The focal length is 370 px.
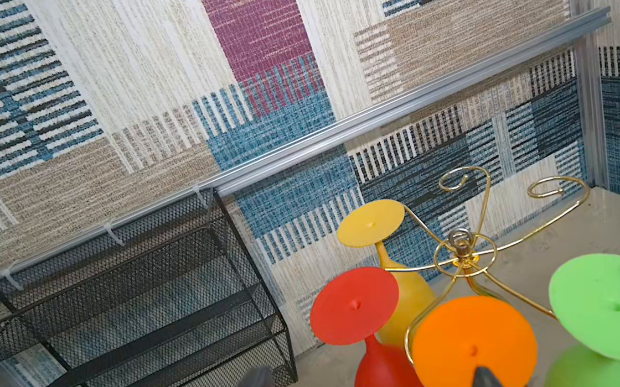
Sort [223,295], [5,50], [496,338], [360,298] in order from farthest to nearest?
[223,295], [5,50], [360,298], [496,338]

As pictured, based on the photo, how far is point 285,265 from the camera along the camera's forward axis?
0.739m

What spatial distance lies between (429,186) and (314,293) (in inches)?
12.37

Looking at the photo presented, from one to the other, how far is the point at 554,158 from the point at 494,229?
8.45 inches

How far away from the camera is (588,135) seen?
2.583ft

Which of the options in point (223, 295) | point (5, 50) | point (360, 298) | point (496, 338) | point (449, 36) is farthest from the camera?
point (223, 295)

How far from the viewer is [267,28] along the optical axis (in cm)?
59.2

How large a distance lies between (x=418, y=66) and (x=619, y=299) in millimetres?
537

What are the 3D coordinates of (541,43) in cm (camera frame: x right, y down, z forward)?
(42.5, -25.8, 61.3)

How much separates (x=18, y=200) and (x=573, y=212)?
1014 millimetres

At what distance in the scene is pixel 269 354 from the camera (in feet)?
2.403

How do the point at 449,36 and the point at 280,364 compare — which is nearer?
the point at 449,36

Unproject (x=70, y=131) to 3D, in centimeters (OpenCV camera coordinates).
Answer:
(-33.5, -8.5, 58.9)

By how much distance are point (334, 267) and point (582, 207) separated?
1.879 feet

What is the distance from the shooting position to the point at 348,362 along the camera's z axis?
2.323ft

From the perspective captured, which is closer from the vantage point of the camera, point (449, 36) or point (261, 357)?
point (449, 36)

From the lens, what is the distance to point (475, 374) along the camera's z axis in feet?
0.297

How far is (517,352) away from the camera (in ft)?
0.677

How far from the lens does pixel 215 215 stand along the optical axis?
2.017 ft

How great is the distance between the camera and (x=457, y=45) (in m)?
0.669

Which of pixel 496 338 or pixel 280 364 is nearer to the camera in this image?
pixel 496 338

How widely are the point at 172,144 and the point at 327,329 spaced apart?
43.6 centimetres

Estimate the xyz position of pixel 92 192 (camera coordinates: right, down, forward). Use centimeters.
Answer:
(-32.1, -0.4, 62.3)
